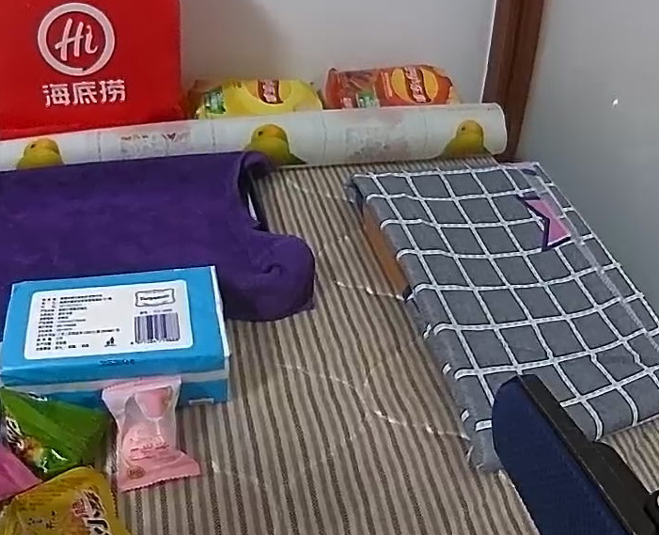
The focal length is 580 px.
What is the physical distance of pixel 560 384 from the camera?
1.367 ft

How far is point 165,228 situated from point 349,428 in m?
0.270

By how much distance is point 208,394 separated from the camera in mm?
393

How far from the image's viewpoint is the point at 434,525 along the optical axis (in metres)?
0.346

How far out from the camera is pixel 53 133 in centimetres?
59.2

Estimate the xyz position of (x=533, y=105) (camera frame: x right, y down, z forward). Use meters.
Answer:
(0.311, -0.233, 0.807)

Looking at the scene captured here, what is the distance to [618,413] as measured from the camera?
15.45 inches

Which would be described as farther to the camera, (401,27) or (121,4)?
(401,27)

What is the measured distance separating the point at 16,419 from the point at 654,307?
657mm

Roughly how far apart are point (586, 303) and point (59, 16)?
1.929 feet

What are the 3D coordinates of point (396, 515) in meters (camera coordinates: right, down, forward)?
(0.047, 0.160, 0.350)

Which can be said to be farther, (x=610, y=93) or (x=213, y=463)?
(x=610, y=93)

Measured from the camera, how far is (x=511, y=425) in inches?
4.26

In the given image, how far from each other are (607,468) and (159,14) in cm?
58.7

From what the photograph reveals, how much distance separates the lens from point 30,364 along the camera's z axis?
0.337m

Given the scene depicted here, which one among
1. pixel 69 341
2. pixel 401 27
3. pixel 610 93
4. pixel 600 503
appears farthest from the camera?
pixel 401 27

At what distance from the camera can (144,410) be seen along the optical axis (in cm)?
35.0

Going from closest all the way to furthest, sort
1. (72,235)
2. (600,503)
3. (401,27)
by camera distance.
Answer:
(600,503) < (72,235) < (401,27)

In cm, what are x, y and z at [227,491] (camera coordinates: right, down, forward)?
(-6.2, 14.5, 35.0)

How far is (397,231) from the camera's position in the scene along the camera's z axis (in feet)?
1.681

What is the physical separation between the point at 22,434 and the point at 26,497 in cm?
5.5

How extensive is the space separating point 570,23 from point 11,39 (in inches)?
27.30

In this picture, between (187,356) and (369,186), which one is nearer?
(187,356)
